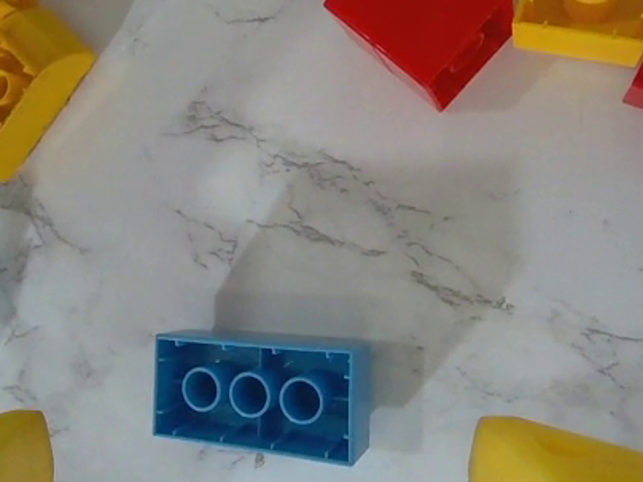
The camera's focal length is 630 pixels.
find the forward offset of the upturned blue lego @ (263, 396) from the fingertips along the gripper's axis
Answer:
approx. 7.7 cm
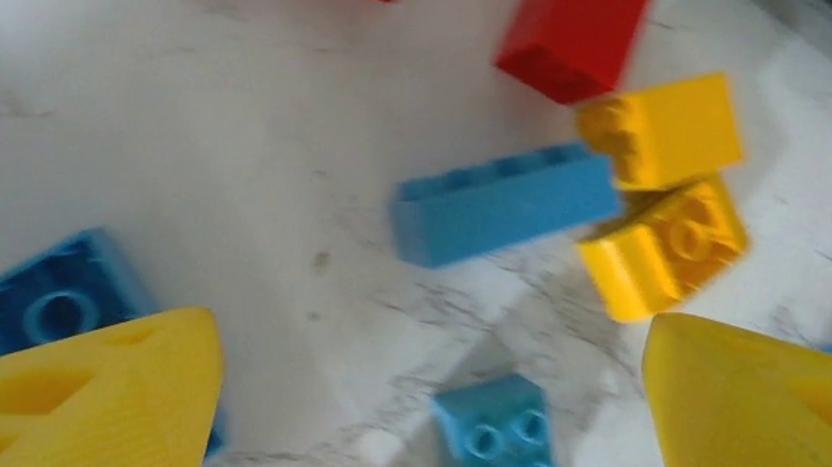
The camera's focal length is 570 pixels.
find the forward offset of the small square blue brick @ (495, 444) from the fingertips along the gripper's axis
Answer:
approx. 3.5 cm
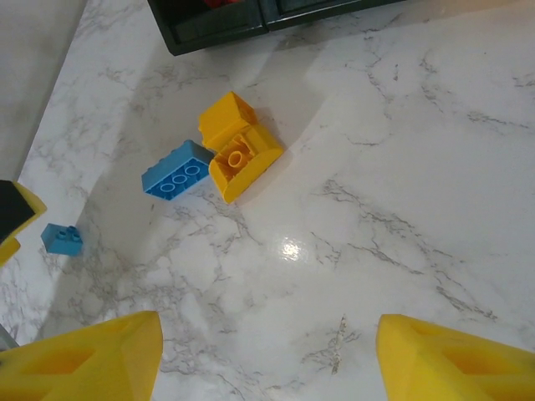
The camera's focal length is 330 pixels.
find the forward offset of the small blue lego @ (63, 238) from the fingertips along the gripper's axis
Answer:
approx. 24.6 cm
